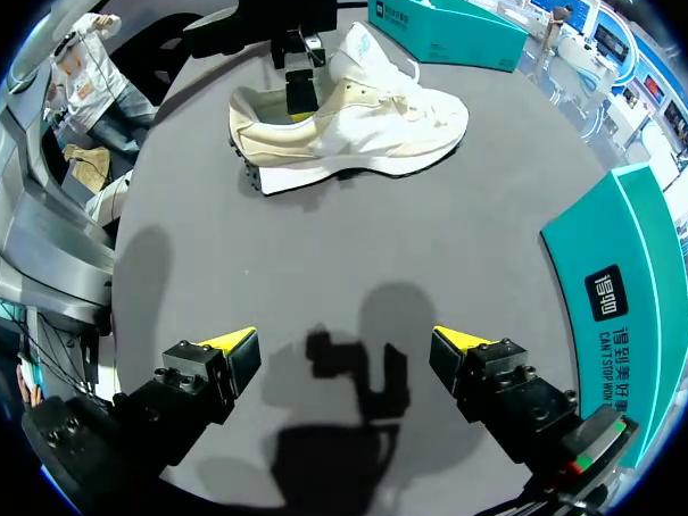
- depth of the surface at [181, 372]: 64 mm
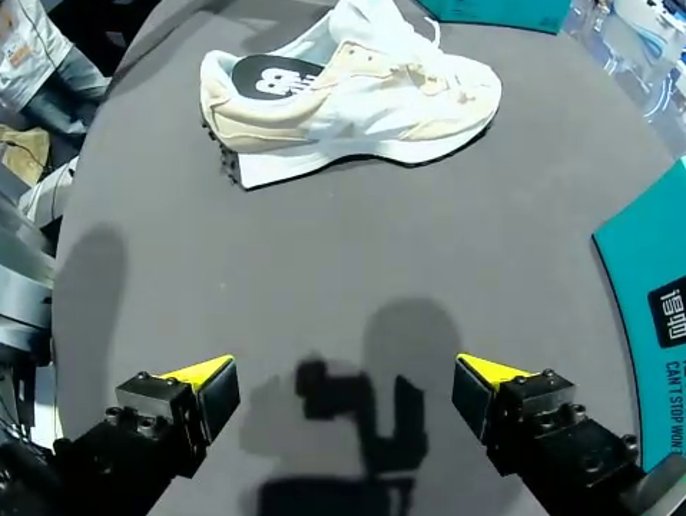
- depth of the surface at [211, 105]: 193 mm
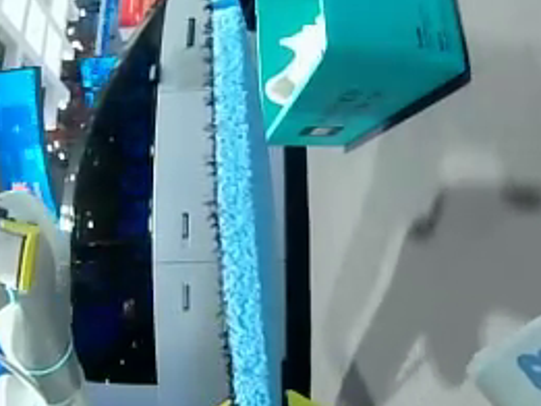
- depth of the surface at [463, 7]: 359 mm
